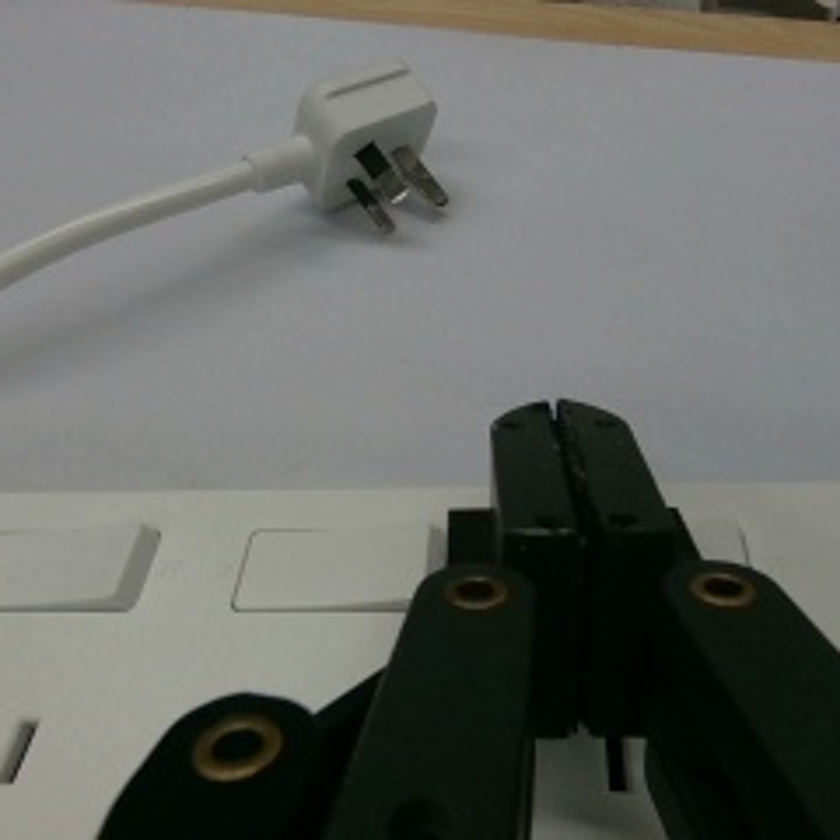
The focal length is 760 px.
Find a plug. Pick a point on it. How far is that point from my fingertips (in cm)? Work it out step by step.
Where the fingertips would meet: pixel (548, 463), depth ≈ 11.2 cm
Plug: pixel (362, 124), depth ≈ 19.5 cm
Ahead = object depth - fingertip depth = 19.5 - 11.2 = 8.3 cm
Right of the fingertips ≈ -4.1 cm
Down from the fingertips ≈ -8.2 cm
Total distance = √(ahead² + right² + down²) = √(8.3² + (-4.1)² + (-8.2)²) = 12.4 cm
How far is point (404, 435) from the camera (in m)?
0.162
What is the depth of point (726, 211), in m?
0.214
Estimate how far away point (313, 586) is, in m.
0.109
